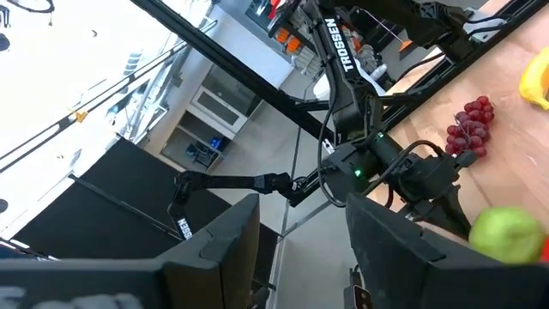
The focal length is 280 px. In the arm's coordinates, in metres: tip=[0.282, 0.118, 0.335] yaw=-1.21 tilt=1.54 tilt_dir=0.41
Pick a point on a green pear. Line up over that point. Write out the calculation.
Green pear: at (508, 235)
Going straight down, the gripper lands: below the image
Error right in the image ≈ 0.028 m
Error up in the image ≈ 0.157 m
Image right, in the arm's axes = (cos(yaw), sin(yaw)) = (cos(-1.21), sin(-1.21)) = (0.353, -0.936)
Image up, in the arm's axes = (-sin(yaw), cos(yaw)) = (0.936, 0.353)
Move = error right × image right + error up × image up = 0.028 × (0.353, -0.936) + 0.157 × (0.936, 0.353) = (0.157, 0.029) m
New position = tip + move = (0.282, 0.118) + (0.157, 0.029) = (0.439, 0.147) m
Length of the move = √(0.157² + 0.029²) = 0.160 m
Lined up before moving (within 0.02 m)? 0.160 ≥ 0.02, so no
